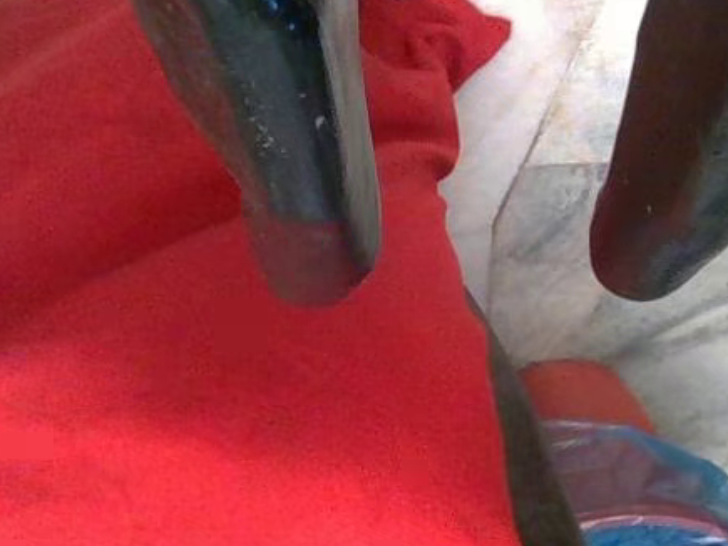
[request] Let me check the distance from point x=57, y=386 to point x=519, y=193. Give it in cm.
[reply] 54.9 cm
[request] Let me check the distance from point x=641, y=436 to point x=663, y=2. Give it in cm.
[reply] 57.8 cm
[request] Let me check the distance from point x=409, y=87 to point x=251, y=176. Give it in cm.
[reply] 39.4 cm
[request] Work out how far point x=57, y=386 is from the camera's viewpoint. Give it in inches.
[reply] 7.2 in
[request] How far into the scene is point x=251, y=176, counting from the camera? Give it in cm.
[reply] 6.9 cm
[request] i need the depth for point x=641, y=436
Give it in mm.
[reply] 573 mm
